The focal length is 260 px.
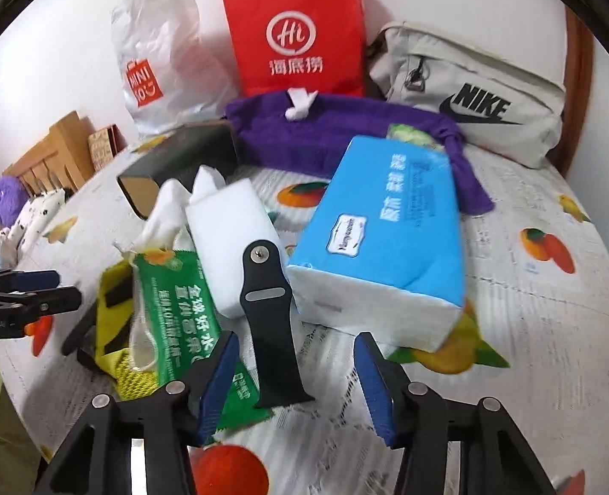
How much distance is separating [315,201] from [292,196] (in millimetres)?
24

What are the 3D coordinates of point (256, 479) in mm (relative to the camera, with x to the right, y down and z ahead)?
(-24, 119, 94)

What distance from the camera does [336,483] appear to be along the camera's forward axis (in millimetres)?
91

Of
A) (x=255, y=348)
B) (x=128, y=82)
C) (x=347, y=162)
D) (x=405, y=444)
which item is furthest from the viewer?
(x=128, y=82)

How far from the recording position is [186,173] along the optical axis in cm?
22.2

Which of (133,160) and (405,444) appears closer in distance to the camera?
(405,444)

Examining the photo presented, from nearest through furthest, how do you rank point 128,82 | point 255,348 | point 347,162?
point 255,348
point 347,162
point 128,82

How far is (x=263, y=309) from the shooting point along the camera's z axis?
132 mm

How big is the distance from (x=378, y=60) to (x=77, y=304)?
1.742ft

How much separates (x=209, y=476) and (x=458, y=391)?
150mm

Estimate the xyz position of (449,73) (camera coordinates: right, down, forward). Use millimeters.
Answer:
(218, -267, 286)

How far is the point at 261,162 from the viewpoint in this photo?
29.3cm

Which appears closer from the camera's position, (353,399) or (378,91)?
(353,399)

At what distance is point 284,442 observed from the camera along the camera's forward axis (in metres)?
0.109

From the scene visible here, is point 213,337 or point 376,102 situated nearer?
point 213,337

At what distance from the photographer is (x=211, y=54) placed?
1.269ft

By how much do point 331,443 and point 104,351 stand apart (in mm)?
156

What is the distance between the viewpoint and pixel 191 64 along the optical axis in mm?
356

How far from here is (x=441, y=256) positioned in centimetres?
11.7

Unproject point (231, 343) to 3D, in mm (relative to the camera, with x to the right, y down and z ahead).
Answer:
(-31, 40, 102)

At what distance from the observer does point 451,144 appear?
0.262 meters

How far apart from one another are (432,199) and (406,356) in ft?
0.312

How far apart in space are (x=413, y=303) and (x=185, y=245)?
15.8 cm
